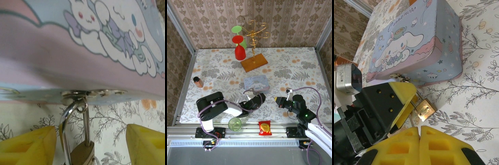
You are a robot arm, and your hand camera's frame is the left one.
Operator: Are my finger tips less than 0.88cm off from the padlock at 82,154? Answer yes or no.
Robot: no
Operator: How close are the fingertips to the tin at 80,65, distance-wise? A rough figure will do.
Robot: Distance is 7cm.
